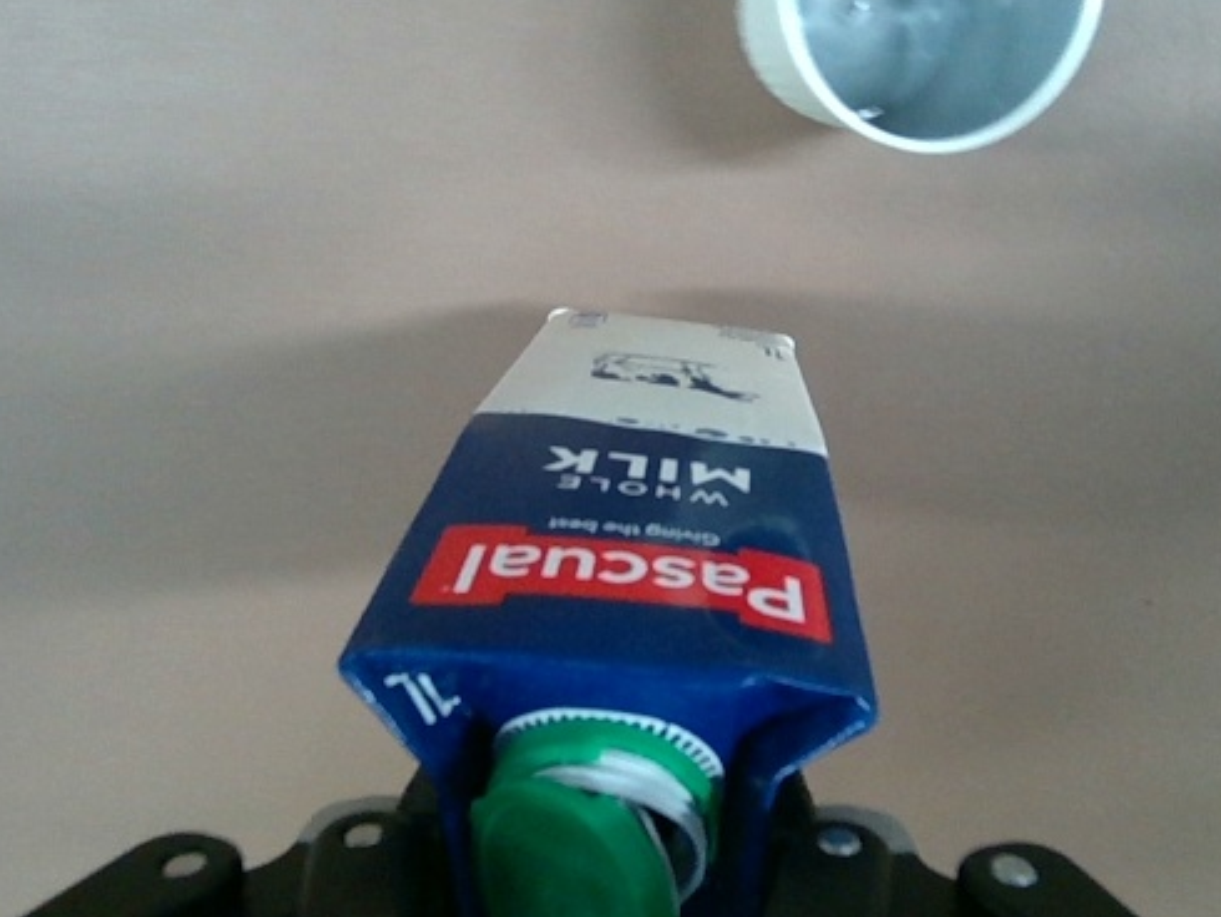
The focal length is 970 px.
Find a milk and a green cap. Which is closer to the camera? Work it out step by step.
Milk: pixel (624, 569), depth ≈ 12.9 cm
Green cap: pixel (584, 903), depth ≈ 10.7 cm
Depths: 10.7 < 12.9
Answer: green cap
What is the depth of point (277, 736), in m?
0.408
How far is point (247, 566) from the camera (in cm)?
38.0
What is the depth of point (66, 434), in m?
0.357
